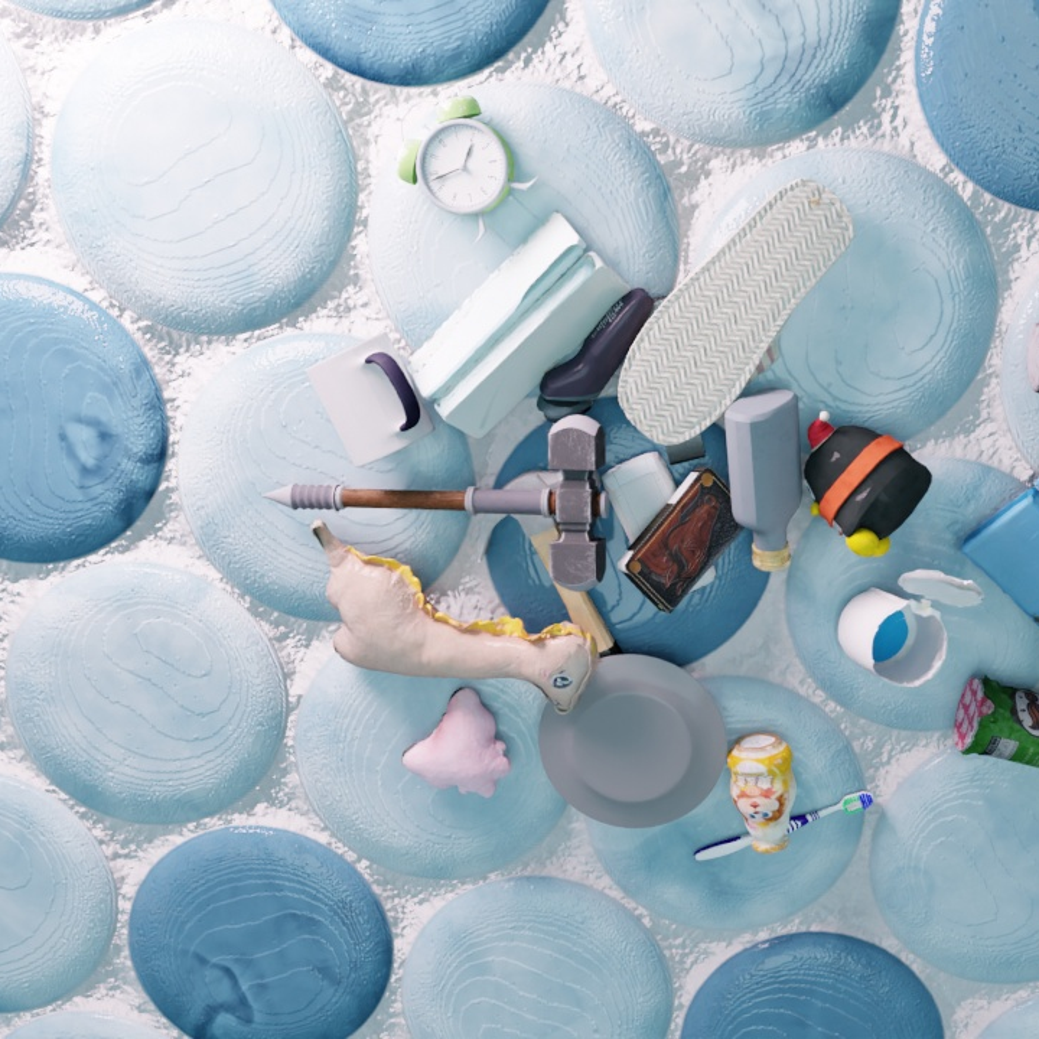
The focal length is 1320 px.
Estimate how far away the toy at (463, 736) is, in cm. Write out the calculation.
Edges: (476, 691), (408, 771)
Actual span: about 10.0 cm
Span in the image = sqrt((476 - 408)^2 + (771 - 691)^2) = 105 px
Distance = focal length * actual span / span in the image = 1320 * 10.0 / 105 = 125.7 cm
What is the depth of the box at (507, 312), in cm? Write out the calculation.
Edges: (597, 253), (436, 414)
Actual span: about 20.1 cm
Span in the image = sqrt((597 - 436)^2 + (414 - 253)^2) = 228 px
Distance = focal length * actual span / span in the image = 1320 * 20.1 / 228 = 116.4 cm
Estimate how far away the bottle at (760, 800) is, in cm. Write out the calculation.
Edges: (758, 732), (766, 853)
Actual span: about 11.5 cm
Span in the image = sqrt((766 - 758)^2 + (853 - 732)^2) = 121 px
Distance = focal length * actual span / span in the image = 1320 * 11.5 / 121 = 125.5 cm
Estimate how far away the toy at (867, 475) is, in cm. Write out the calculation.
Edges: (808, 428), (918, 503)
Actual span: about 11.9 cm
Span in the image = sqrt((918 - 808)^2 + (503 - 428)^2) = 133 px
Distance = focal length * actual span / span in the image = 1320 * 11.9 / 133 = 118.1 cm
